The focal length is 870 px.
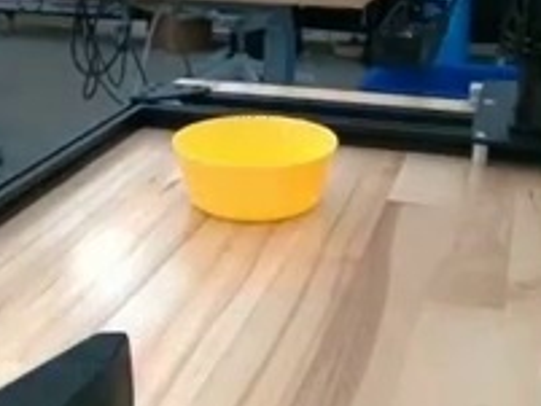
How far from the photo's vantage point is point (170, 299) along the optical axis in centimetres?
50.0

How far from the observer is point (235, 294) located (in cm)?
50.4

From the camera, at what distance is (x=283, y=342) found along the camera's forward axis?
456mm

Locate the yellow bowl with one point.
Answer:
(257, 162)

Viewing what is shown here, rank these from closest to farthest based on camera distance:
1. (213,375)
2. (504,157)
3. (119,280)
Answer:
1. (213,375)
2. (119,280)
3. (504,157)

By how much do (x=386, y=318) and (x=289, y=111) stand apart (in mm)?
378

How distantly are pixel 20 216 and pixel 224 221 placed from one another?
0.467 ft

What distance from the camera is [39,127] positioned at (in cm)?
317.5

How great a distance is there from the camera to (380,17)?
2.635 m

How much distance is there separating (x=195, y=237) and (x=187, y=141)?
0.348 feet

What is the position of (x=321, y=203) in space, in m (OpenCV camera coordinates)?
(0.037, 0.000, 0.635)

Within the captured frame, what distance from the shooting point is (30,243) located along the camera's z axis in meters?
0.569

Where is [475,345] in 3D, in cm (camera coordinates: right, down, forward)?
(10.8, 7.5, 45.6)

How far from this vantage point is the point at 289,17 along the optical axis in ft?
7.918

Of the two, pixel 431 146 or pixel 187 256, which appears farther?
pixel 431 146

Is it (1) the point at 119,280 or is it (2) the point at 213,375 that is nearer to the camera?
(2) the point at 213,375

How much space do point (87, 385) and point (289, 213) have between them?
0.521 m

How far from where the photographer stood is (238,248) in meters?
0.564
